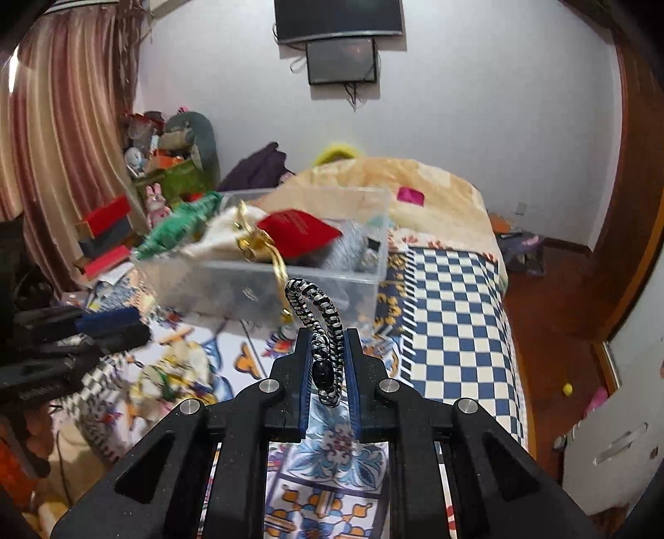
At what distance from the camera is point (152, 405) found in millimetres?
157

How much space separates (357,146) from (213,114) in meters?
1.065

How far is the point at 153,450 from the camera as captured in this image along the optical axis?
0.046m

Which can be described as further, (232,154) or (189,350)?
(232,154)

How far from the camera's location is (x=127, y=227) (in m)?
0.972

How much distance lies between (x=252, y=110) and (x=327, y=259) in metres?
1.687

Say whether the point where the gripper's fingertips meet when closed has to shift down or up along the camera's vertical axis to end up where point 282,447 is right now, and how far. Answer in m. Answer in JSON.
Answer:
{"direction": "down", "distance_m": 0.081}

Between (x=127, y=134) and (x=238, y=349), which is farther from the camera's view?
(x=127, y=134)

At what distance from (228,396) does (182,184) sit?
1.667m

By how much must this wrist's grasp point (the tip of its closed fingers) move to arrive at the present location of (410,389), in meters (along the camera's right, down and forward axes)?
(0.027, 0.001, -0.054)

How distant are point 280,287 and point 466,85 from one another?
5.350 feet

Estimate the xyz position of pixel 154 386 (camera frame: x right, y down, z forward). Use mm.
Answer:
(-143, 94, 167)

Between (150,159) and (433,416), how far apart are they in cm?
185.2

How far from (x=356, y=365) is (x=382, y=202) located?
0.231m

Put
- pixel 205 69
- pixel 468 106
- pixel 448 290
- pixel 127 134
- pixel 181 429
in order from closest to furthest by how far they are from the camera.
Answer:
pixel 181 429 → pixel 448 290 → pixel 468 106 → pixel 205 69 → pixel 127 134

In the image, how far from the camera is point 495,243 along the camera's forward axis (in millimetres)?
575

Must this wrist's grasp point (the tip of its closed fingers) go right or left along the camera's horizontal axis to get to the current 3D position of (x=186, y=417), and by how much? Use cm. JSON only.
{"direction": "left", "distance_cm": 4.2}

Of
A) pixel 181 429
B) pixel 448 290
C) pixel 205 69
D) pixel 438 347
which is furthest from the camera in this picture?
pixel 205 69

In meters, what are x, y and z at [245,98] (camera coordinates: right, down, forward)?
(-0.526, -1.187, 1.361)

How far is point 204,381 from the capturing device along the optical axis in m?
0.183

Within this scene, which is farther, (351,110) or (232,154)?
(232,154)

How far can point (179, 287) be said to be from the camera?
0.231 m

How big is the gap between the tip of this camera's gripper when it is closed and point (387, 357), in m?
0.092

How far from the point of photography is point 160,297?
0.257 m

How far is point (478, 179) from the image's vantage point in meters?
1.348

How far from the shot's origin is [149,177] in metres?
1.326

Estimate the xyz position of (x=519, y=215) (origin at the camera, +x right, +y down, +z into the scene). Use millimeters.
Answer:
(1378, -423, 1386)
